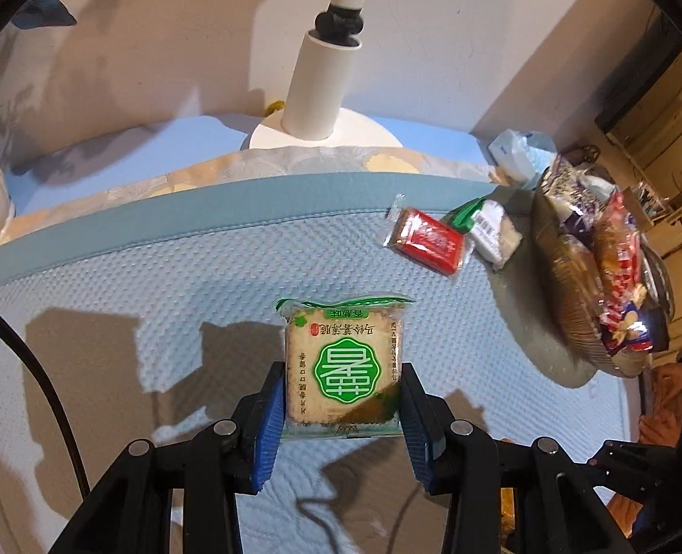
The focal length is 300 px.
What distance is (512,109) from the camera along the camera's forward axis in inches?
13.22

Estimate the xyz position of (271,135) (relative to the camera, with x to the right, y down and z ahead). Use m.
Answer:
(-0.062, -0.130, 0.242)

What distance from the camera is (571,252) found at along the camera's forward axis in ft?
0.660

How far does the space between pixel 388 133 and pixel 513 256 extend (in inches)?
7.28

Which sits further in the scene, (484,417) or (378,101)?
(378,101)

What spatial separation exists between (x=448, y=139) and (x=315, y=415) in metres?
0.377

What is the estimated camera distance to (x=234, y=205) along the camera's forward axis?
197 mm

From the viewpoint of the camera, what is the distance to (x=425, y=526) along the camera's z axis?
151 millimetres

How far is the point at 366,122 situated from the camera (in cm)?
28.5

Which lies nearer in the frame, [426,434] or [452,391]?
[426,434]

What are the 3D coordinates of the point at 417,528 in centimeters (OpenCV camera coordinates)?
(5.6, 17.9, 14.9)

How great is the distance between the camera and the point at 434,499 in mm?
162

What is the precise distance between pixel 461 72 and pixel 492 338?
303 millimetres

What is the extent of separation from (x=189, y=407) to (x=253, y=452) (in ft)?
0.356

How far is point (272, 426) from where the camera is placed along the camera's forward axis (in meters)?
0.084

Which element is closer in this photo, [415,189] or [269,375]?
[269,375]

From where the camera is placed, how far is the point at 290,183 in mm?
210

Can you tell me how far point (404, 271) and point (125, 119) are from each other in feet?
1.048

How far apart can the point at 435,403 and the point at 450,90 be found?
0.364 m

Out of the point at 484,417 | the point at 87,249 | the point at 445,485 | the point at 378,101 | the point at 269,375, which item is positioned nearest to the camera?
the point at 445,485

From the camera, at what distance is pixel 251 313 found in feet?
0.591

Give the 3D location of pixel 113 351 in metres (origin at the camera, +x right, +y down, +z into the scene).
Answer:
(-0.145, 0.046, 0.143)

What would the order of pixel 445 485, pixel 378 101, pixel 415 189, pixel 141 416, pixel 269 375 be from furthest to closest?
pixel 378 101 > pixel 415 189 > pixel 141 416 > pixel 269 375 > pixel 445 485
